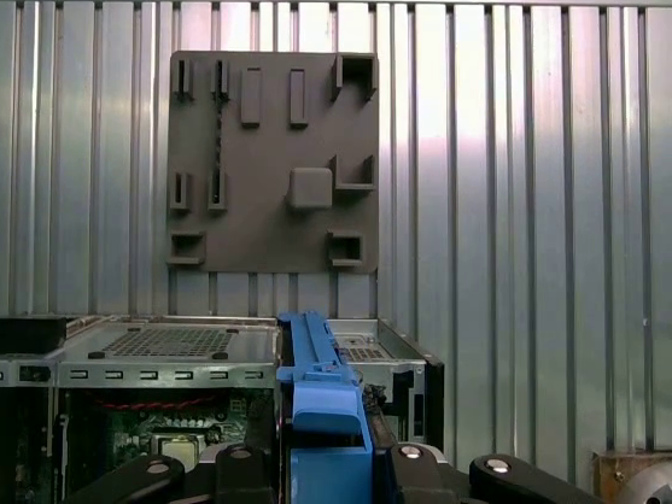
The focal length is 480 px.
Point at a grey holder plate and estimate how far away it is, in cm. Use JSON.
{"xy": [274, 135], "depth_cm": 46.4}
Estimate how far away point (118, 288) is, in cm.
46.6
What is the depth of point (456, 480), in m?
0.105
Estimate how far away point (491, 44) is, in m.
0.483
